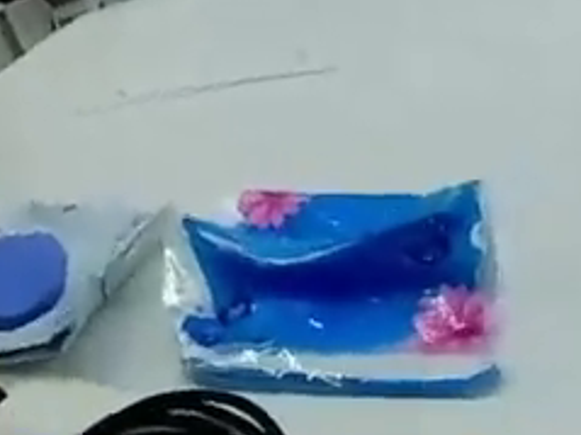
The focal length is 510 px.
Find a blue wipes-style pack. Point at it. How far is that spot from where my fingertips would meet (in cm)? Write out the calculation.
Where the fingertips would meet: at (295, 434), depth ≈ 12.8 cm
Blue wipes-style pack: at (302, 292), depth ≈ 21.1 cm
Ahead = object depth − fingertip depth = 21.1 − 12.8 = 8.3 cm
Right of the fingertips ≈ 0.9 cm
Down from the fingertips ≈ -2.7 cm
Straight-line distance = √(ahead² + right² + down²) = √(8.3² + 0.9² + (-2.7)²) = 8.8 cm
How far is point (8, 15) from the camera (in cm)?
317.7
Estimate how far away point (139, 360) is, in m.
0.224
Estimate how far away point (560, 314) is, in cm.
17.3
